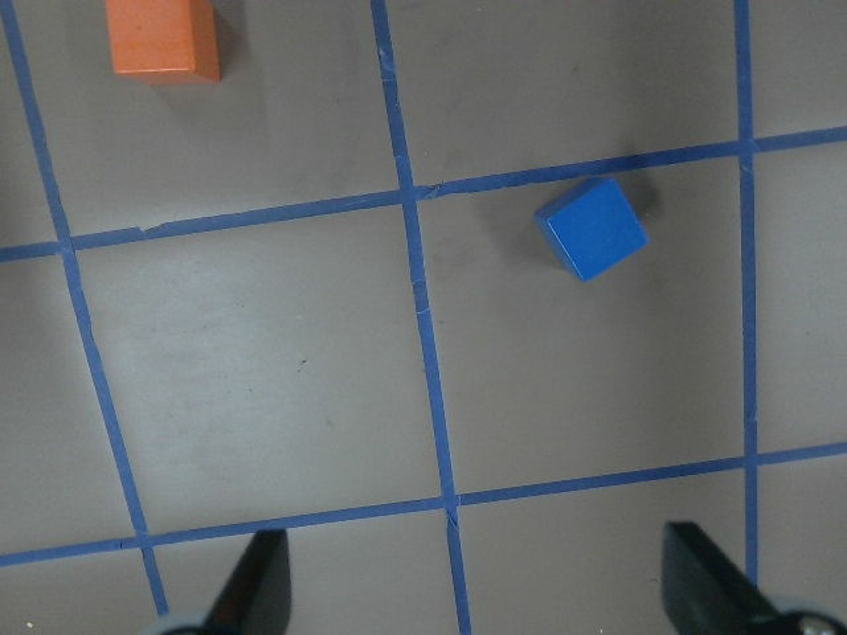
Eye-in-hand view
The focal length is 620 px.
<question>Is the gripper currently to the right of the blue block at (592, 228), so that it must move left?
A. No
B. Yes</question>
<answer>A</answer>
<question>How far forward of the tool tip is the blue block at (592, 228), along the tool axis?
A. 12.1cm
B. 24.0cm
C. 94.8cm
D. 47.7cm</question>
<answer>B</answer>
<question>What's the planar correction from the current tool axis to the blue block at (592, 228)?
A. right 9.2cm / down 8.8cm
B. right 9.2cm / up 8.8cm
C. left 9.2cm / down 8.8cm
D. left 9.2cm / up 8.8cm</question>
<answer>B</answer>
